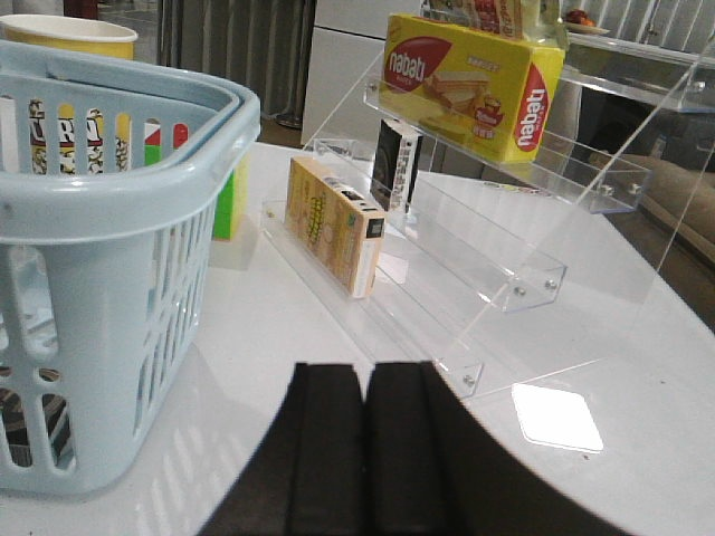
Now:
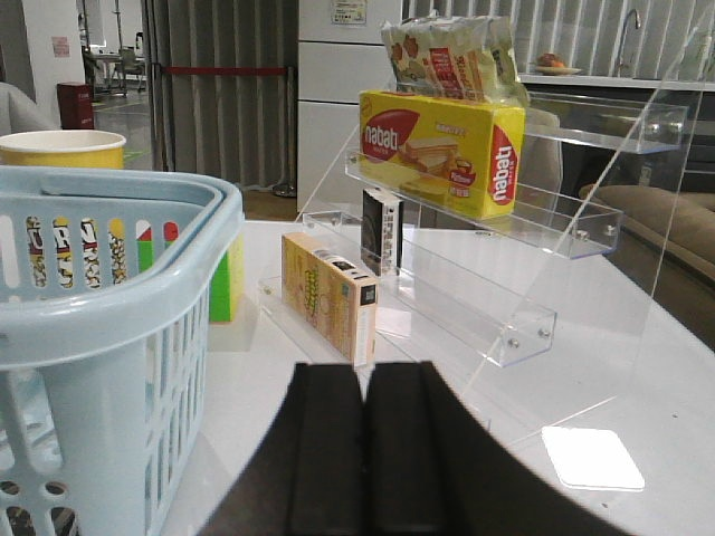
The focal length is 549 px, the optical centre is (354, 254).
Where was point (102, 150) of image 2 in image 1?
[112, 42]
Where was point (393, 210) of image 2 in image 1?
[411, 144]
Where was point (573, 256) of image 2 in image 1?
[594, 211]
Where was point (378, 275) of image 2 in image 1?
[386, 210]
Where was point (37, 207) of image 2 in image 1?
[42, 90]
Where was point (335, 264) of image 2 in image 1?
[344, 193]
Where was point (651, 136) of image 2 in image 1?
[694, 96]
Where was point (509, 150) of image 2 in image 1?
[543, 93]
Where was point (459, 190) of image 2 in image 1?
[483, 130]
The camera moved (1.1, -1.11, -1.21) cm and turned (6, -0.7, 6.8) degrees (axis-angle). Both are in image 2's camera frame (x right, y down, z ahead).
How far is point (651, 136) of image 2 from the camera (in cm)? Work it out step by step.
Match in image 1: (694, 96)
Lens distortion: small
Without the rotation = (694, 96) rotated by (-6, 0.7, -6.8) degrees = (676, 117)
Parallax in x = 676 - 651 = 25 px
Pixels from centre = 676 - 354 = 322 px
Depth = (focal length · move right - pixels from centre · move ahead) / parallax = (549 · 1.1 - 322 · (-1.21)) / 25 = (603.9 - (-389.62)) / 25 = 993.52 / 25 = 39.7 cm
